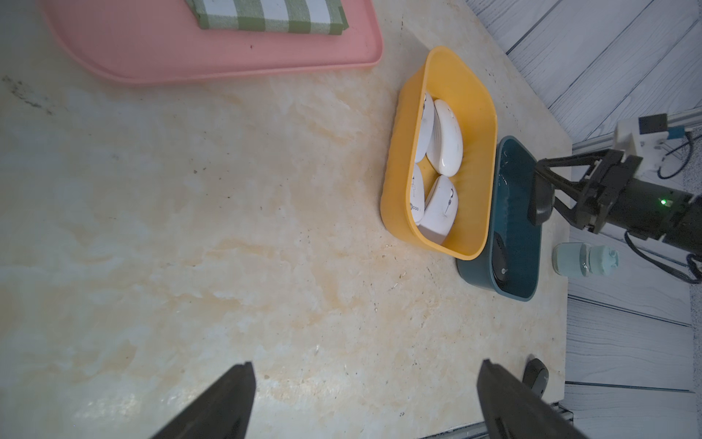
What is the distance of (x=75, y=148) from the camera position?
17.0 cm

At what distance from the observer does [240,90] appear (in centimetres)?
23.2

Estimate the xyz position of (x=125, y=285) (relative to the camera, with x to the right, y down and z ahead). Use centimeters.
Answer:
(-17.3, 3.8, 18.2)

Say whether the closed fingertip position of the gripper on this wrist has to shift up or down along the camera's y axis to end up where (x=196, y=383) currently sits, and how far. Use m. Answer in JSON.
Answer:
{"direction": "down", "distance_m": 0.068}

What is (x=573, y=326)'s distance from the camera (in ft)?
2.263

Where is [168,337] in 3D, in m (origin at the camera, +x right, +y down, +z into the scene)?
(-0.150, 0.079, 0.194)

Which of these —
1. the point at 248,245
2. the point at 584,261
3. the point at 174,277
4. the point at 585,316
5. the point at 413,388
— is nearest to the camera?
the point at 174,277

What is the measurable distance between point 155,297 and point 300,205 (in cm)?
14.1

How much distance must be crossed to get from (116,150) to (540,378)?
737mm

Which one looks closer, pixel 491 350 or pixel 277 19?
pixel 277 19

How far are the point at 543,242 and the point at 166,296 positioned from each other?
736 millimetres

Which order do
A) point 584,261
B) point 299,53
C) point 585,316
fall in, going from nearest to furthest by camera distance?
point 299,53 → point 584,261 → point 585,316

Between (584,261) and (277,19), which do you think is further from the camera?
(584,261)

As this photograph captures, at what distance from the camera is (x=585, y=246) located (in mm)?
585

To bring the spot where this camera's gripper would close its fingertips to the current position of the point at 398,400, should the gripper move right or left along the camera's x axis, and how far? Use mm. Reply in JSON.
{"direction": "right", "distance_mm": 53}

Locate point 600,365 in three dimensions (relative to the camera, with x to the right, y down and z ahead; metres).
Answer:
(0.630, 0.329, 0.637)

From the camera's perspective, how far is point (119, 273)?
0.591 ft

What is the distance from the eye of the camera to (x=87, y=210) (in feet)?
0.566

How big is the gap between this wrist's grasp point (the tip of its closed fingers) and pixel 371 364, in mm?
232

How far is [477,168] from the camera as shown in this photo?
1.228 feet

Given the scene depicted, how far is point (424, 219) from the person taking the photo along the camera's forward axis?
333 millimetres

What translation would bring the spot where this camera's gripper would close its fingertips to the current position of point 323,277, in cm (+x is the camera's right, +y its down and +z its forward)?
(-3.8, -0.2, 17.6)

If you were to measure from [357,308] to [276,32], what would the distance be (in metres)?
0.292

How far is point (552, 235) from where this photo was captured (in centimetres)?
63.7

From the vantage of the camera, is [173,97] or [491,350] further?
[491,350]

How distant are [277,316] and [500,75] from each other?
607 mm

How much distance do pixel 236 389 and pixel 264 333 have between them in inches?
6.60
